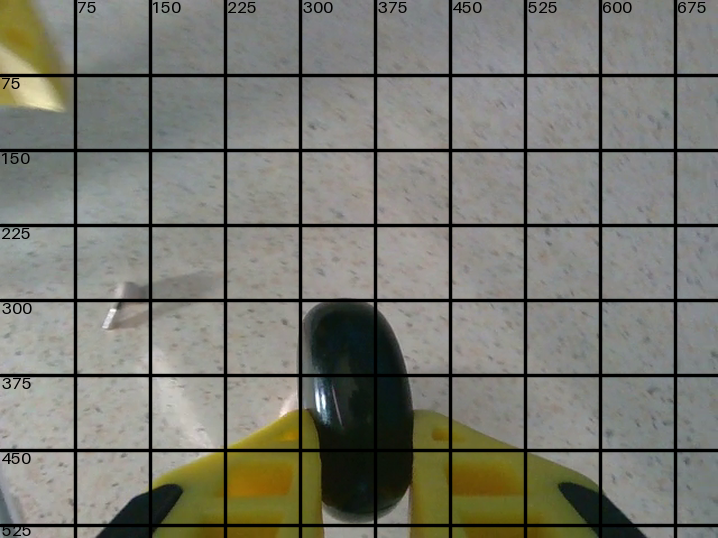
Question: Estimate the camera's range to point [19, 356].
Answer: 28.3cm

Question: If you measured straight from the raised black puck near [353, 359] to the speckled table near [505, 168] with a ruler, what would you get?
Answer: 21.9cm

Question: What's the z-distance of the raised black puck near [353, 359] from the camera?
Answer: 8.7cm

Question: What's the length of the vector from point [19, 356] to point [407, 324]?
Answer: 25.2cm

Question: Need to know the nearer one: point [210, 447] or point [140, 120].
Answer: point [210, 447]

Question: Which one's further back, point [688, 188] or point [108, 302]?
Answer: point [108, 302]

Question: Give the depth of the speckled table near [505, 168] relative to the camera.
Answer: 26.9cm

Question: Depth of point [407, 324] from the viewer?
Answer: 24.9cm

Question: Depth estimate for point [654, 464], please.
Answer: 21.0cm

